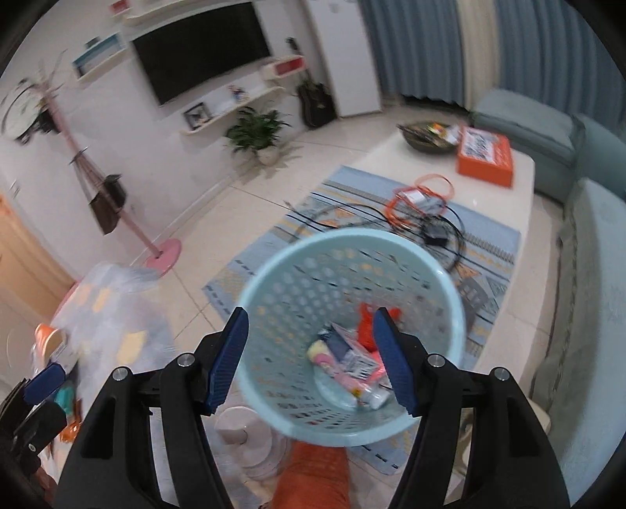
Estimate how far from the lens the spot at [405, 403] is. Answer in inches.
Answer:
It's 2.7 in away.
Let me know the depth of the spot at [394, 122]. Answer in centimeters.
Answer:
Looks like 194.7 cm.
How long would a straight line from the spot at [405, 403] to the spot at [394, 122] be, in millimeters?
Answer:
The distance is about 2404 mm.
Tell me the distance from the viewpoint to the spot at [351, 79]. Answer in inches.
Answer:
73.3 in, roughly.
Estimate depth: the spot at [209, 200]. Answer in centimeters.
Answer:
The camera is 184.7 cm from the spot at [209, 200].
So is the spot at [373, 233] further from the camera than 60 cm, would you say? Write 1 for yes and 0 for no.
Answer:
0
